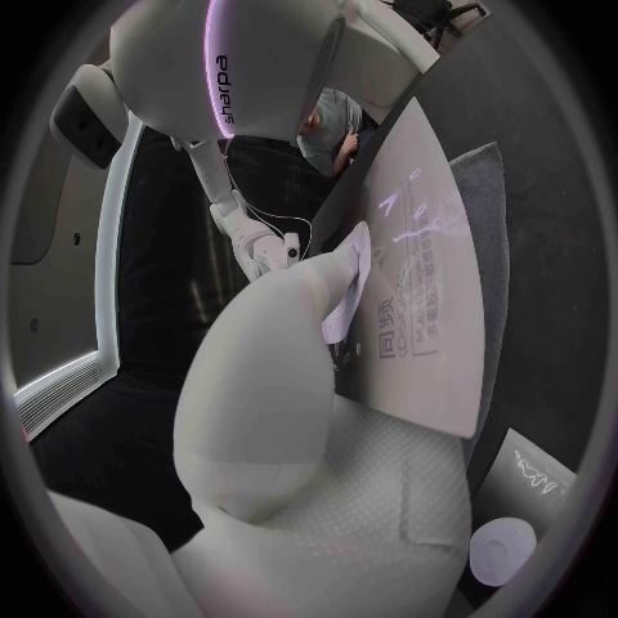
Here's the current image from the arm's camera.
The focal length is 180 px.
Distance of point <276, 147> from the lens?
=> 102.3 cm.
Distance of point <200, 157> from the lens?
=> 33.1 cm.
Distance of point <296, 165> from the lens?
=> 104.8 cm.
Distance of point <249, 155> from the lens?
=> 96.4 cm.
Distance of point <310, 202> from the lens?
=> 105.0 cm.
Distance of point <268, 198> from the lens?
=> 97.0 cm.
